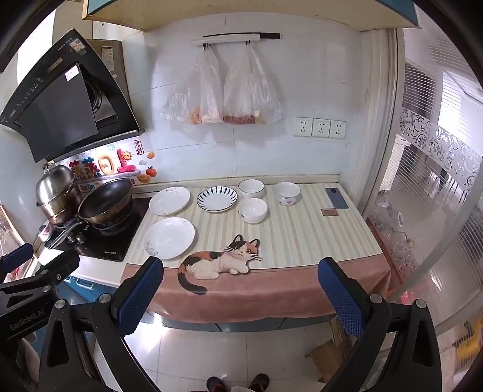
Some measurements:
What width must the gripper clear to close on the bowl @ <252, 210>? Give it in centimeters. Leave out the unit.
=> 11.7
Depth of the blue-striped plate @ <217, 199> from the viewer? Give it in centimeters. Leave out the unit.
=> 81.1
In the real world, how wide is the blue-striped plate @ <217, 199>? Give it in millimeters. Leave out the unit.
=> 178
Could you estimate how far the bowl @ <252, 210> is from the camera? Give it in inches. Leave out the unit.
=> 27.9
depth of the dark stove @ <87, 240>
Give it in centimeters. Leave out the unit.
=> 62.7
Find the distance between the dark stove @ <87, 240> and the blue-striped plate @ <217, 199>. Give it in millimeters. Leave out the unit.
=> 649
